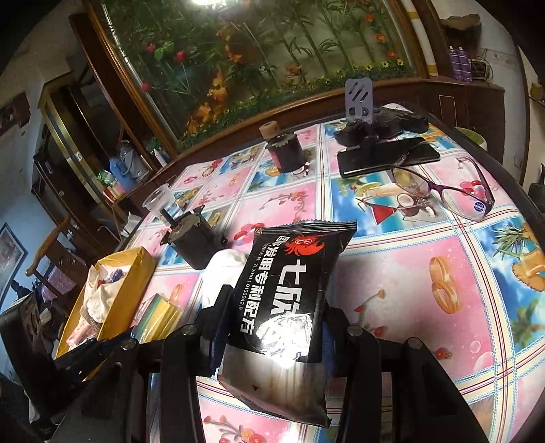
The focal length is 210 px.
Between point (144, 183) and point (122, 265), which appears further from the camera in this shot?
point (144, 183)

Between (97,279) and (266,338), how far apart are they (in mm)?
377

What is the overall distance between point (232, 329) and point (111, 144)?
2.560 metres

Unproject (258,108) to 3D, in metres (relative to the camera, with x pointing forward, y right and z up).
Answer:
(1.143, -0.065, 0.802)

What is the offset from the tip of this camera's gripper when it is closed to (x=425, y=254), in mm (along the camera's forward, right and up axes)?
(20, 139, 19)

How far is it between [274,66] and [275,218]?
1.192 metres

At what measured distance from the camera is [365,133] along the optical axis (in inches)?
12.64

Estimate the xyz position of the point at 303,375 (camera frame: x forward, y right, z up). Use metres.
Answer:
(0.075, 0.015, -0.060)

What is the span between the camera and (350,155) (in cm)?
30.4

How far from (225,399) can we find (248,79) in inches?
55.63

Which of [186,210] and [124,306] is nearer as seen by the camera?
[124,306]

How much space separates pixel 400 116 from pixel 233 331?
0.437 metres

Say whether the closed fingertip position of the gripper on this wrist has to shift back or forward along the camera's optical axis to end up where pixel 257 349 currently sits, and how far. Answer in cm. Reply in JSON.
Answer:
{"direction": "back", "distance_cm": 4.2}

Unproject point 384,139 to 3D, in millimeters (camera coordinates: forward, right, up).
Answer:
(312, 211, 177)

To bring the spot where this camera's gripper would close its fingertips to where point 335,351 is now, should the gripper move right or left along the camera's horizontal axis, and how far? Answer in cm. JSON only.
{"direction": "right", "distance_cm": 2.4}

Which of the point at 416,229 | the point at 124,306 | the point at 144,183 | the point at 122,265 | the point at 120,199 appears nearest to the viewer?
the point at 416,229

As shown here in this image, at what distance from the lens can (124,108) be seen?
117.1 centimetres

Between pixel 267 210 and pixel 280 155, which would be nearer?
pixel 267 210

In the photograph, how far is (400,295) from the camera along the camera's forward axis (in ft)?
0.455

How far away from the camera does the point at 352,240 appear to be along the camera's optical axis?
20.1 centimetres

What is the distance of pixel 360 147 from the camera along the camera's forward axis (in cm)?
30.7

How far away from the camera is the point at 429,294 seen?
124 millimetres

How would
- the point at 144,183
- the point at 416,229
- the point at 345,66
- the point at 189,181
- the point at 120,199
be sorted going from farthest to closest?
1. the point at 120,199
2. the point at 144,183
3. the point at 345,66
4. the point at 189,181
5. the point at 416,229

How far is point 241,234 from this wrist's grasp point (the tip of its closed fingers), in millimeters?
168

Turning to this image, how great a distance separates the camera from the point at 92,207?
9.459ft

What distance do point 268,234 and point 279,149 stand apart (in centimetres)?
24.9

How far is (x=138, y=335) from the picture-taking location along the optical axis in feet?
0.511
